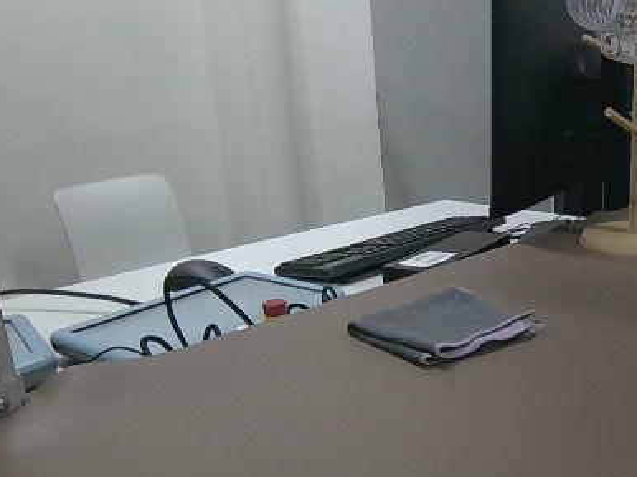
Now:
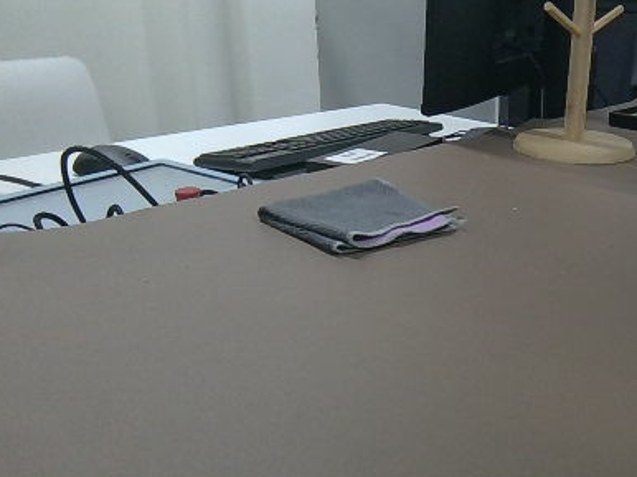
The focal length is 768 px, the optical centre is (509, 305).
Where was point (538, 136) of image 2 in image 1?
[604, 230]
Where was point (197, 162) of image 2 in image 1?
[278, 271]
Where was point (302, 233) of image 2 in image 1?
[391, 347]
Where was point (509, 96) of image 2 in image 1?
[570, 191]
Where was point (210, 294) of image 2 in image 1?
[311, 414]
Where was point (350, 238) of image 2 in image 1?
[437, 350]
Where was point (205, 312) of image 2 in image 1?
[309, 433]
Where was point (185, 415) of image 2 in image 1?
out of view
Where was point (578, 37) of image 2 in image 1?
out of view
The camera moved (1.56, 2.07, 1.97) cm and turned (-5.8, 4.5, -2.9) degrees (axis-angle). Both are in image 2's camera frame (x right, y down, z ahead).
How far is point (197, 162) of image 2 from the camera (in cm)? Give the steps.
Match in image 1: (278, 271)
Lens distortion: small
With the camera's turn undone = (278, 271) rotated by (5.8, -4.5, 2.9) degrees = (212, 177)
Disparity in x = 212 - 197 = 15 px
Pixels from centre = 212 - 509 = -297 px
Depth = (focal length × move right - pixels from centre × move ahead) / disparity = (768 × 1.56 - (-297) × 1.97) / 15 = (1198.08 - (-585.09)) / 15 = 1783.17 / 15 = 118.9 cm
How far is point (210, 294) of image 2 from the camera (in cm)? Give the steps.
Match in image 1: (311, 414)
Lens distortion: small
With the camera's turn undone = (311, 414) rotated by (5.8, -4.5, 2.9) degrees = (244, 325)
Disparity in x = 244 - 210 = 34 px
Pixels from centre = 244 - 509 = -265 px
Depth = (focal length × move right - pixels from centre × move ahead) / disparity = (768 × 1.56 - (-265) × 1.97) / 34 = (1198.08 - (-522.05)) / 34 = 1720.13 / 34 = 50.6 cm
